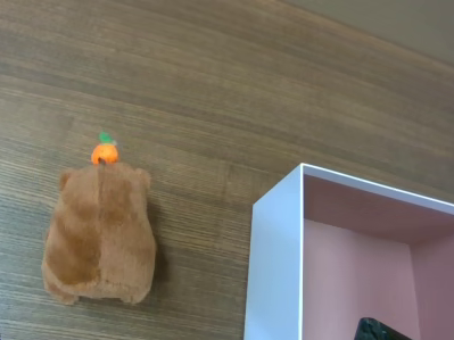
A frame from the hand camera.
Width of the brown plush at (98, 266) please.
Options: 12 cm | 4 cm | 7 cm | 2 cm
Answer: 7 cm
